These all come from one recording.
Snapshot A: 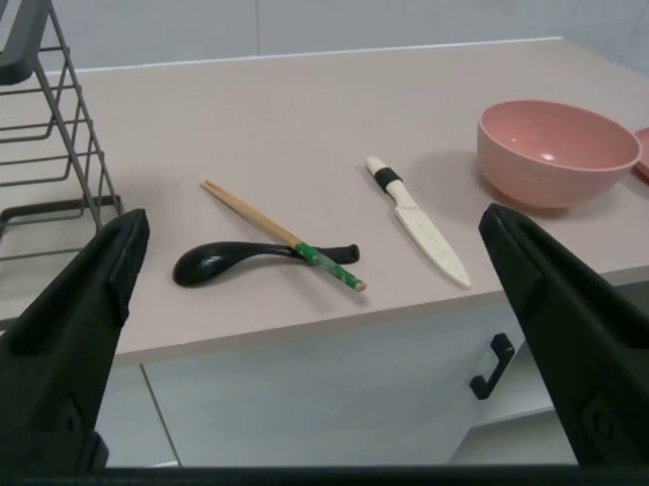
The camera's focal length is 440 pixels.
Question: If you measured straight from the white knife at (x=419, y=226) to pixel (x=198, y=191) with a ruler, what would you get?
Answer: around 23.5cm

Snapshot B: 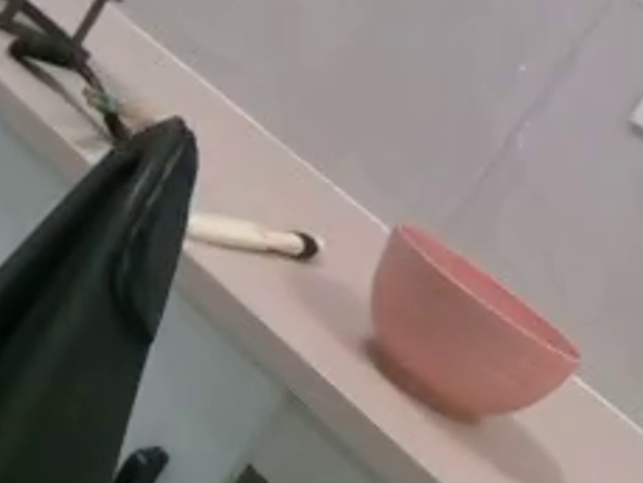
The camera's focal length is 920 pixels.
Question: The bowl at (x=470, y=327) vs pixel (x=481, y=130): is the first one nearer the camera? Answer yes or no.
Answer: yes

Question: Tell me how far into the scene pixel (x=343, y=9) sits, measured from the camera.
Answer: around 119.9cm

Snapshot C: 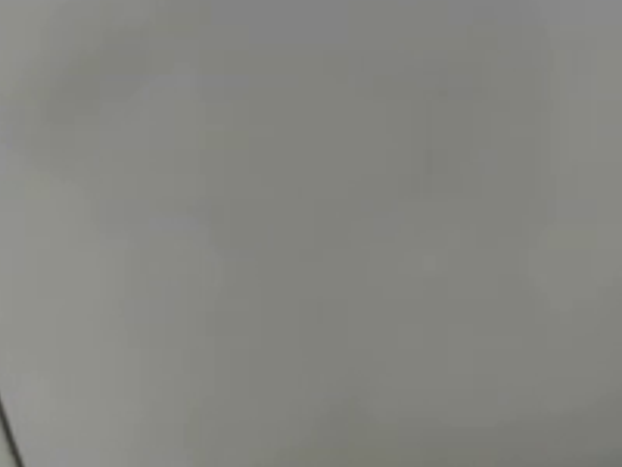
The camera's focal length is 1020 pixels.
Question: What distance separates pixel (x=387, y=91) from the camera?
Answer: around 26.7cm

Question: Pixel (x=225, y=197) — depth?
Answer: around 28.3cm

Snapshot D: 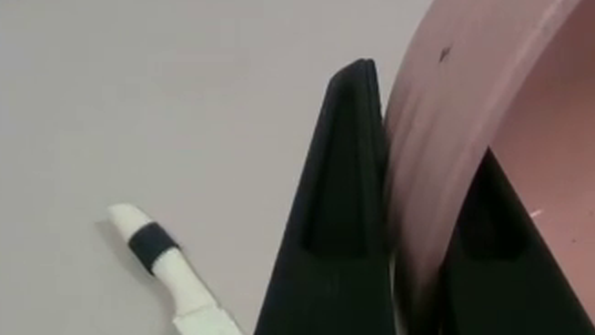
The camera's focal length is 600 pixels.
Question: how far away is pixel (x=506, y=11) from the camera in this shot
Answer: around 7.3cm

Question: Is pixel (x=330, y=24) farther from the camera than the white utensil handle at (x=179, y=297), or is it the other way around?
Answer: pixel (x=330, y=24)

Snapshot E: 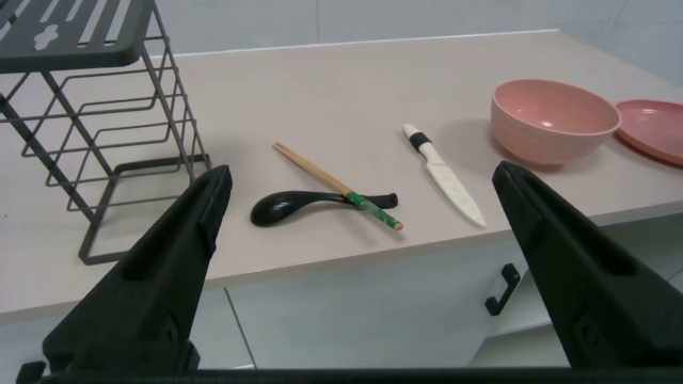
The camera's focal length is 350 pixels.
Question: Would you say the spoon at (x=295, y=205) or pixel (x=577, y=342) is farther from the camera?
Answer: the spoon at (x=295, y=205)

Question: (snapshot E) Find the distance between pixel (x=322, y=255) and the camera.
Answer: around 34.5cm

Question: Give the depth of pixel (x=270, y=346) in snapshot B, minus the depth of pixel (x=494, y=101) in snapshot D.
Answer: 41.7cm

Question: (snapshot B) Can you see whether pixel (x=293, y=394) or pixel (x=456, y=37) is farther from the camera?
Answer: pixel (x=456, y=37)

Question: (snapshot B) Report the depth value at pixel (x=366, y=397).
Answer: around 48.2cm

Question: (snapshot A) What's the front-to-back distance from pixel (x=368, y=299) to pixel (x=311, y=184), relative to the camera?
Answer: around 12.2cm

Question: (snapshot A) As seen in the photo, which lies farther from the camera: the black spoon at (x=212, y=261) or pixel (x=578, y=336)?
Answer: the black spoon at (x=212, y=261)

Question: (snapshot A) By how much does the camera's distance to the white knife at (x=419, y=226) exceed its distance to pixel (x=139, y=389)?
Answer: around 6.6cm

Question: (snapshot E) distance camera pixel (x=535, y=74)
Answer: around 68.5cm

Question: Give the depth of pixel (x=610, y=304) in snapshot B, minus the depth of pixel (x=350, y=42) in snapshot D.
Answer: 42.2cm

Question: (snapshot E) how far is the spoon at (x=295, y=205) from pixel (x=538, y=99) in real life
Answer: around 38.6cm

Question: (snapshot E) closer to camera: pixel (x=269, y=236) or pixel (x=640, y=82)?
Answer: pixel (x=269, y=236)

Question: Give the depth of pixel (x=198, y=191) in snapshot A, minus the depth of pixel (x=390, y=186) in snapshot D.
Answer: 38.2cm

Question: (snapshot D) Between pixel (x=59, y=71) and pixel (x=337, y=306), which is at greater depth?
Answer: pixel (x=59, y=71)

